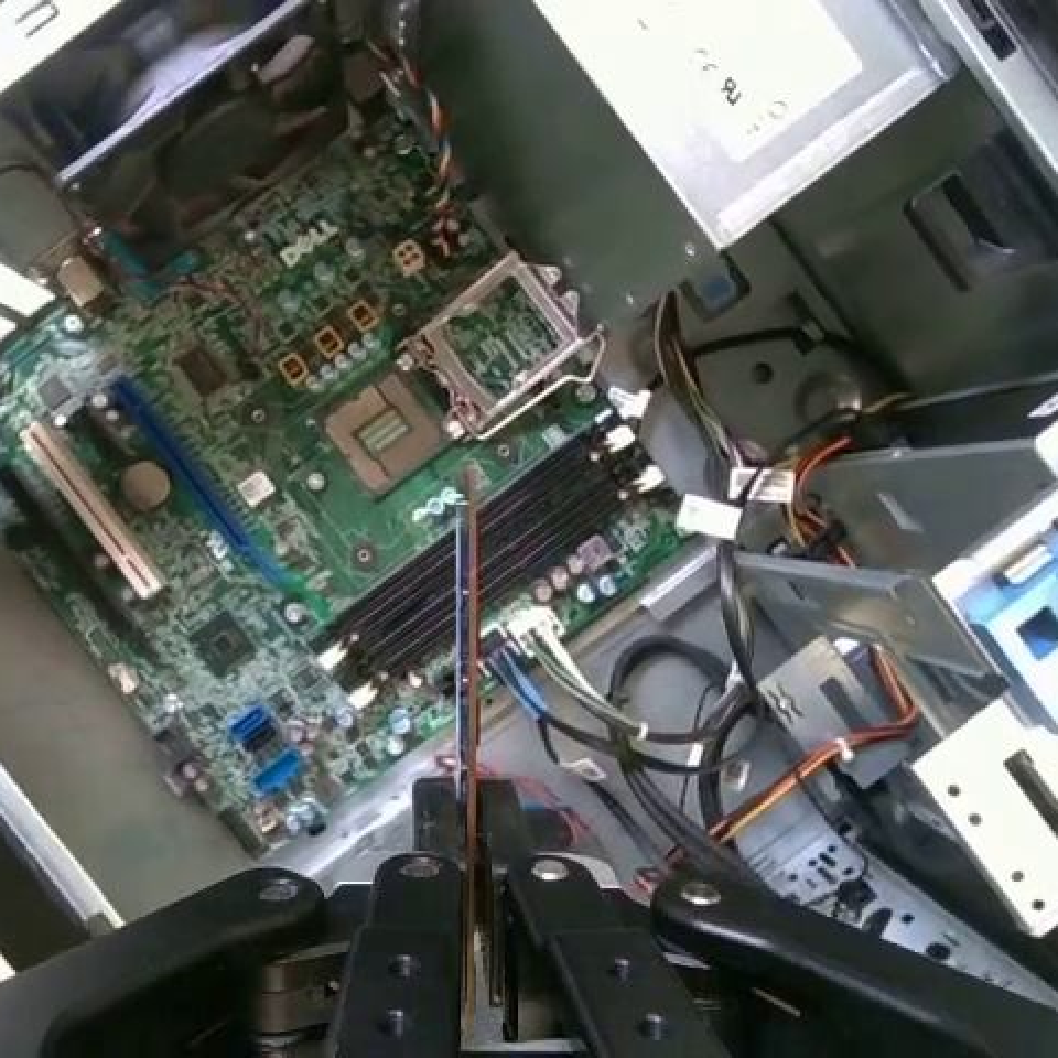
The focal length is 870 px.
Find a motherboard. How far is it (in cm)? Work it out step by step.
Position in the image: (219, 452)
Endpoints: (86, 647), (559, 286)
Apparent size = sqrt((559 - 86)^2 + (647 - 286)^2) = 595 px
Actual size ≈ 24.9 cm
Depth = focal length * actual size / apparent size = 870 * 24.9 / 595 = 36.4 cm
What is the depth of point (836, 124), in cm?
23.1
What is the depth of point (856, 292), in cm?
36.1
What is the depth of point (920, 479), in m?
0.293
